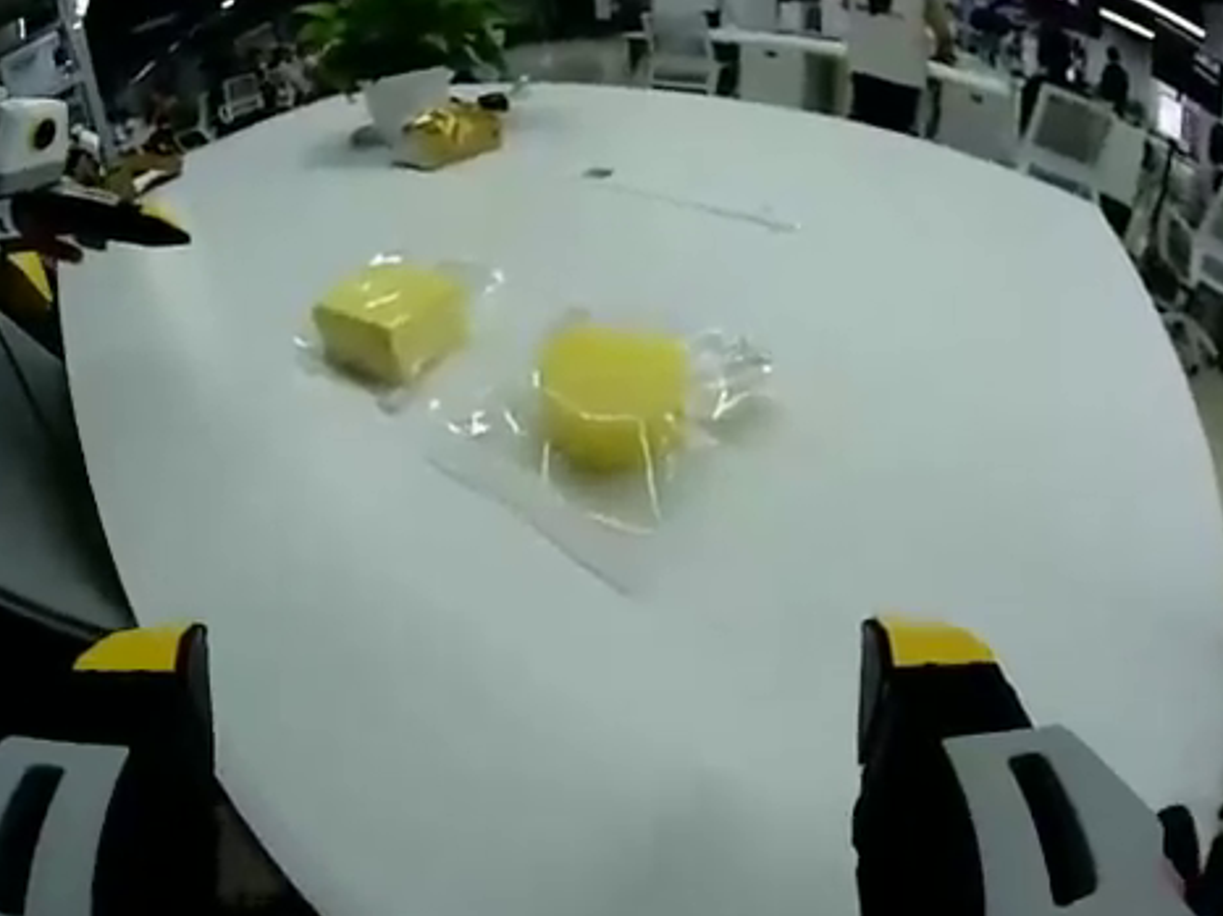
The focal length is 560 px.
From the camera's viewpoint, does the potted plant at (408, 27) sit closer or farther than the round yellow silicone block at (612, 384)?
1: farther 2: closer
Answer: 1
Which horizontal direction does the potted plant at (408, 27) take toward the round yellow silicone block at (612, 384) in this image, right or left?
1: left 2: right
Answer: 2
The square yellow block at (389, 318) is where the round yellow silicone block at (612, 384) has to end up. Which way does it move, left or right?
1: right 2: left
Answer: 2
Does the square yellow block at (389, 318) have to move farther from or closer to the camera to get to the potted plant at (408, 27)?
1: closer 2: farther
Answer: 2
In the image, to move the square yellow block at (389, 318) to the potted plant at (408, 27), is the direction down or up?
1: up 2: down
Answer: 1
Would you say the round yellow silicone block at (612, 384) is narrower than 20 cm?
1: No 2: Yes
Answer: 2
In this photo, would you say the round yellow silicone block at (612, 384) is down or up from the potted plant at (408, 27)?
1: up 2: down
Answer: 2
